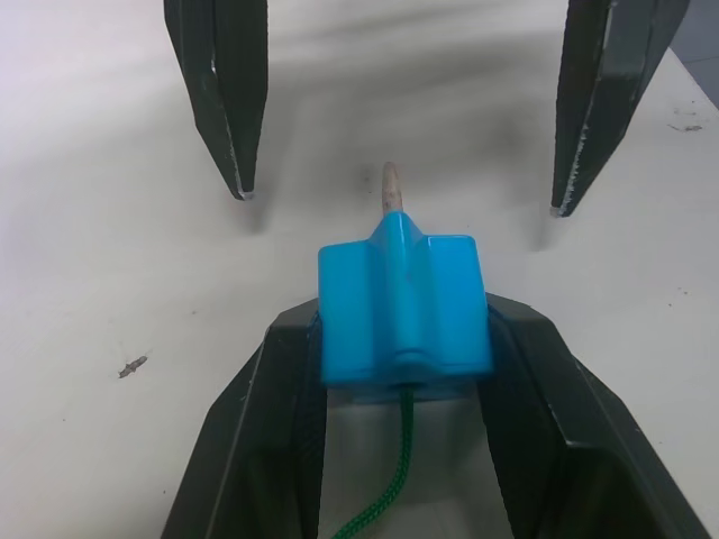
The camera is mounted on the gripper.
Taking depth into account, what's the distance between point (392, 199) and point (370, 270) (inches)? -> 1.1 inches
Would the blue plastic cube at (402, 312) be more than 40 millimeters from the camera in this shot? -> yes
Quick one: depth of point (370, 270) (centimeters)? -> 8.3 centimeters
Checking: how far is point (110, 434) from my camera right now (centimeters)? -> 9.9 centimeters
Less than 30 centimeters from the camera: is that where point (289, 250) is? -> yes
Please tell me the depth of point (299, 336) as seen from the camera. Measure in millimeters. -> 75 millimeters
